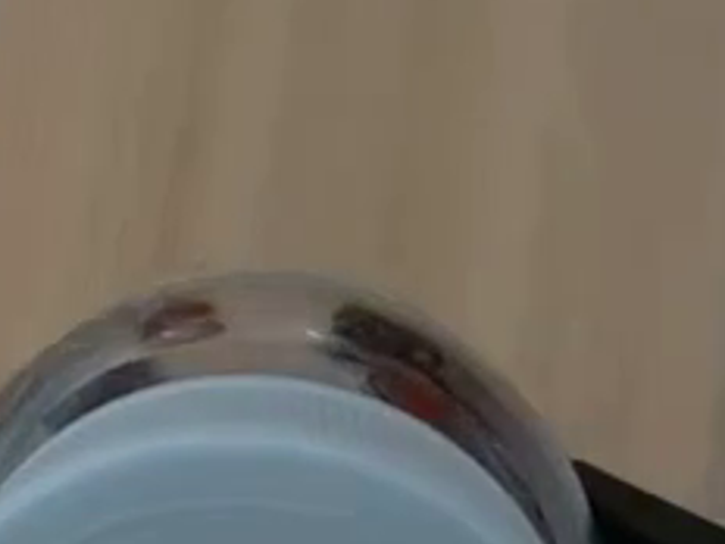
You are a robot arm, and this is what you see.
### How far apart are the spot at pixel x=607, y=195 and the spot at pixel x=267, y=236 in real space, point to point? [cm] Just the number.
7.8

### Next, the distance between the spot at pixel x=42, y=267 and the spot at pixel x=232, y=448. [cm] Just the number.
19.4

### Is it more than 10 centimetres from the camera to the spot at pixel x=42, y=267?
Yes

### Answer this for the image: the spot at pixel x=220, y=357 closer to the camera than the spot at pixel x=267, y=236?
Yes

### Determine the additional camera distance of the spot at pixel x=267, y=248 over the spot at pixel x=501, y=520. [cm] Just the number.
17.1

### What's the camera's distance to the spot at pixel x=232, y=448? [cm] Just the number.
7.1

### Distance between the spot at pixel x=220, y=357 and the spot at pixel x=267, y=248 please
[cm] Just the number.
16.1

